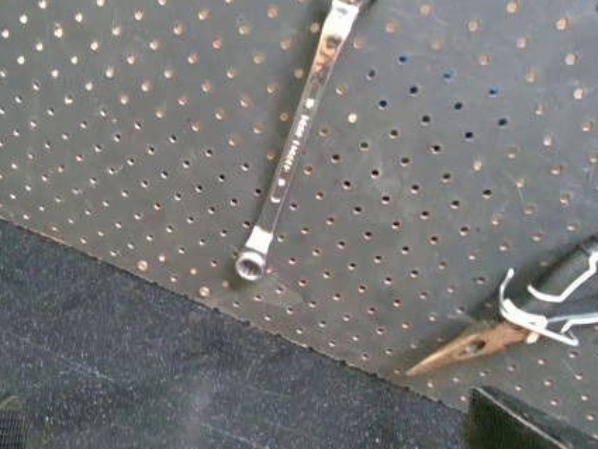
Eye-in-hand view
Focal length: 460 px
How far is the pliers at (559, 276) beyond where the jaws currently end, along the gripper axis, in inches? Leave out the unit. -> 6
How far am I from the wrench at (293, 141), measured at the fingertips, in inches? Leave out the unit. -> 8
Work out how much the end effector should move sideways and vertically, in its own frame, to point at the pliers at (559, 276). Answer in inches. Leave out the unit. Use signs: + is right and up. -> (7, -2)
